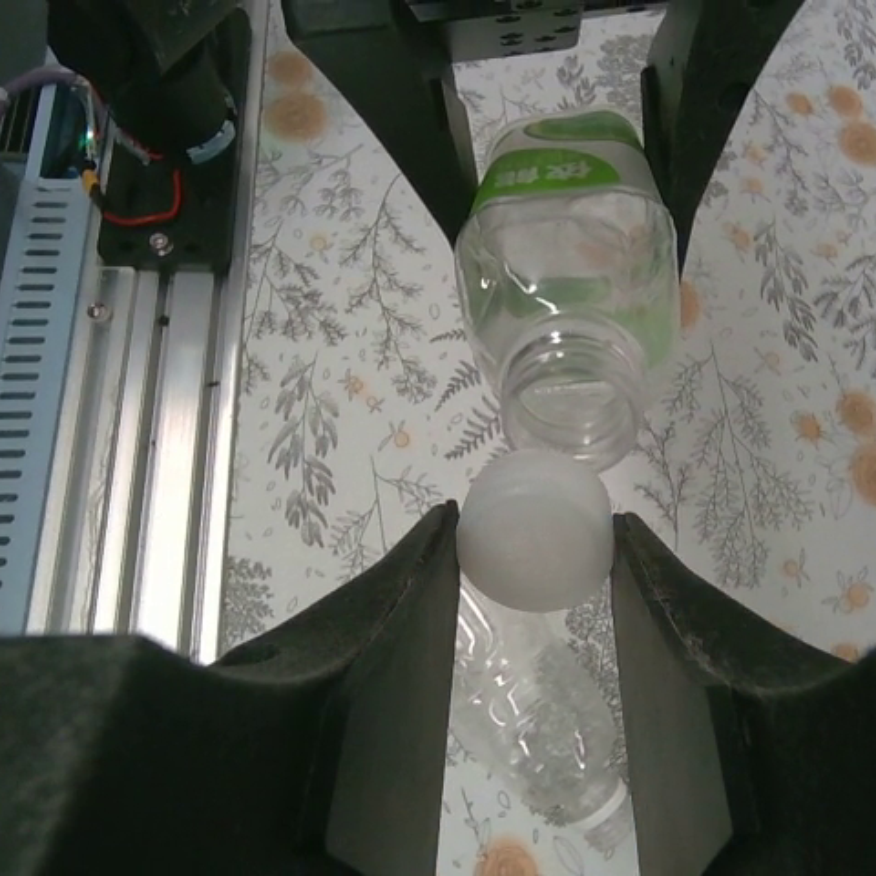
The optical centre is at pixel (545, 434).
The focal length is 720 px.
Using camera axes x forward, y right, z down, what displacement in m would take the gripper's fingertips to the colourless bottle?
(0.211, 0.002, 0.135)
